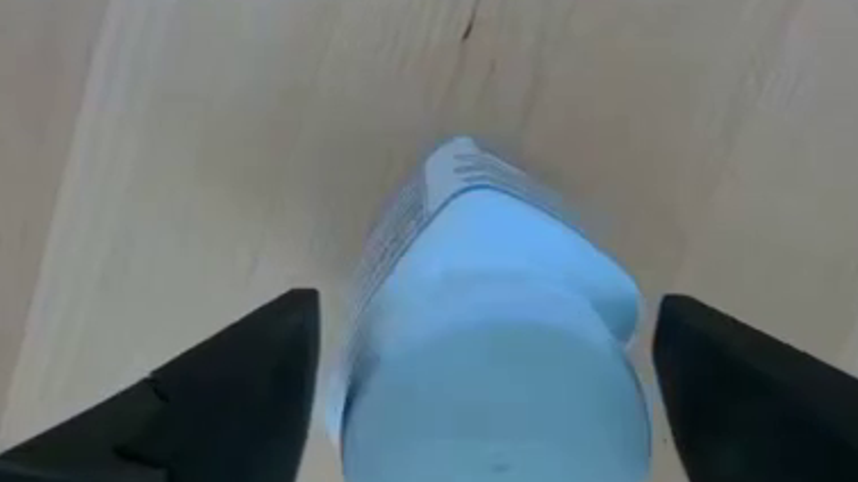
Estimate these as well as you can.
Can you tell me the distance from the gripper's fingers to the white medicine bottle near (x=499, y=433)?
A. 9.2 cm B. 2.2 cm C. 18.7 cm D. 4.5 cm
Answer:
B.
